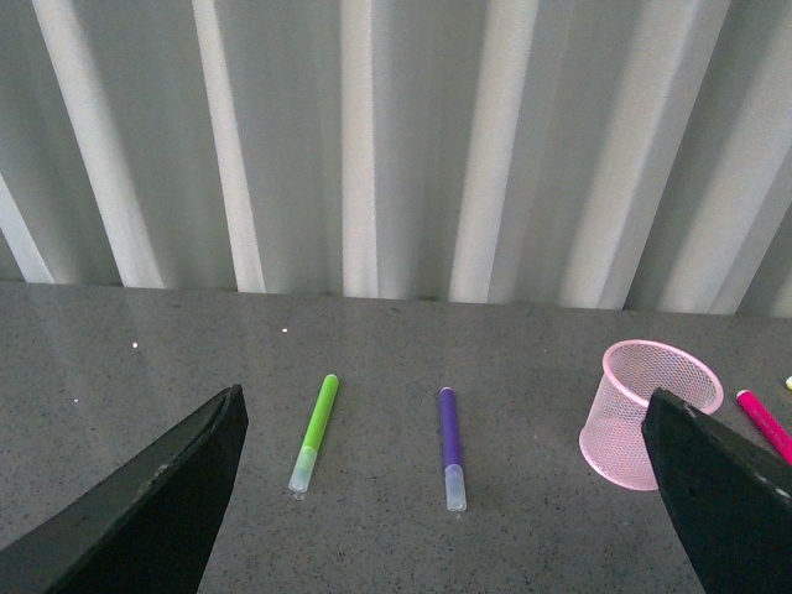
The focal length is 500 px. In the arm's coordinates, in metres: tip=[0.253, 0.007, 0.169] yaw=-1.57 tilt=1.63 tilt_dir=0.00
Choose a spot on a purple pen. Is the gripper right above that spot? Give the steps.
Purple pen: at (452, 447)
Spot straight below the gripper: below the picture
Error right in the picture ≈ 0.049 m
Error up in the picture ≈ 0.254 m
Picture right, in the arm's axes = (cos(yaw), sin(yaw)) = (cos(-1.57), sin(-1.57)) = (0.001, -1.000)
Picture up, in the arm's axes = (-sin(yaw), cos(yaw)) = (1.000, 0.001)
Move = error right × picture right + error up × picture up = 0.049 × (0.001, -1.000) + 0.254 × (1.000, 0.001) = (0.254, -0.049) m
Goal = tip + move = (0.253, 0.007) + (0.254, -0.049) = (0.507, -0.042) m
Length of the move = √(0.254² + (-0.049)²) = 0.259 m
Lined up (within 0.02 m)? 0.259 ≥ 0.02, so no
